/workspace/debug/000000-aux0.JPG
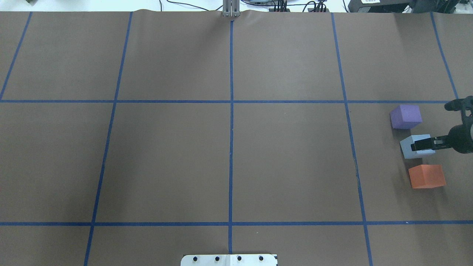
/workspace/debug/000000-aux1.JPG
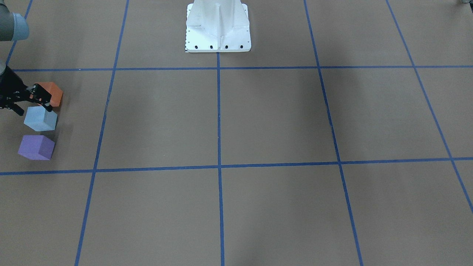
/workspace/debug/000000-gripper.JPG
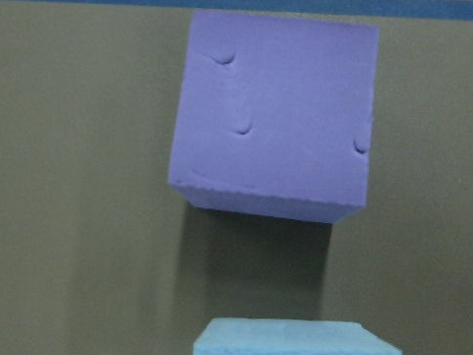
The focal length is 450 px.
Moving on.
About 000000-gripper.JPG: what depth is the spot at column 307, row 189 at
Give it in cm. It's about 13.9 centimetres away.
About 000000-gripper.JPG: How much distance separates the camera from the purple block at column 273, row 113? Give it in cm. The depth is 14.4 centimetres.
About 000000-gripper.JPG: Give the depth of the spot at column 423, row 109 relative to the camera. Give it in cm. Looks like 20.4 centimetres.
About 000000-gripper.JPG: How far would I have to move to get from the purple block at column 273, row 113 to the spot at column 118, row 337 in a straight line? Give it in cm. Approximately 11.9 centimetres.
